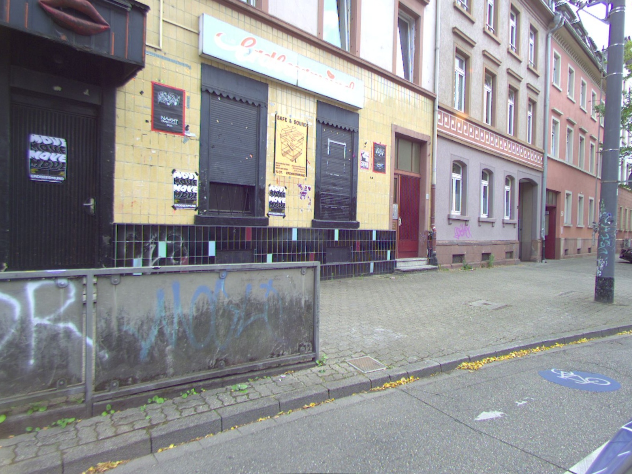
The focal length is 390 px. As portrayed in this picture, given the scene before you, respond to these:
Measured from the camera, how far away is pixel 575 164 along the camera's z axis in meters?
21.8

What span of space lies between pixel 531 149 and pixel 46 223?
18036mm

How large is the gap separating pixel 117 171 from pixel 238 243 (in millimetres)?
2303

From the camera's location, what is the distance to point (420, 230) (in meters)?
11.8

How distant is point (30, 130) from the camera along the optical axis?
524 cm

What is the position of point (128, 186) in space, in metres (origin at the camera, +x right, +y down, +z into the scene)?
(-2.87, -0.75, 6.04)

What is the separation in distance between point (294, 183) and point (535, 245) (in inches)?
592

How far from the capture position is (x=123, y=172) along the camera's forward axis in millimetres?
5965

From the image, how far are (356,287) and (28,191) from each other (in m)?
5.70

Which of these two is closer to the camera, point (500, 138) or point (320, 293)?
point (320, 293)

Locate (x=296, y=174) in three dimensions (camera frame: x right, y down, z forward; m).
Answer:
(-0.40, -1.27, 8.27)

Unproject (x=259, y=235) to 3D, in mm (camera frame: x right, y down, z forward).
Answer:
(-1080, -34, 7537)

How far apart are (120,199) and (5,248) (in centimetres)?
151

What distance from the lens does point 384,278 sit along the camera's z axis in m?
9.38

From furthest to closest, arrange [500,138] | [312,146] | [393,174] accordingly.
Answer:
[500,138] → [393,174] → [312,146]

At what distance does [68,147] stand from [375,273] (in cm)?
693

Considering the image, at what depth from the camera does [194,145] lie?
6.70m

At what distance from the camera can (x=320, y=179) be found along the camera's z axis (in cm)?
871

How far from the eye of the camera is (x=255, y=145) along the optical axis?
7.55m

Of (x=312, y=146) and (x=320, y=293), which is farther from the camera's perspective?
(x=312, y=146)

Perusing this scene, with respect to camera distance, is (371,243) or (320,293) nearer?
(320,293)

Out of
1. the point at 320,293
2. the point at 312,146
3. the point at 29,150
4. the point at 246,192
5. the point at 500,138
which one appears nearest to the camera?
the point at 29,150

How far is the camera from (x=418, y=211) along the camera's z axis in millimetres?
11684
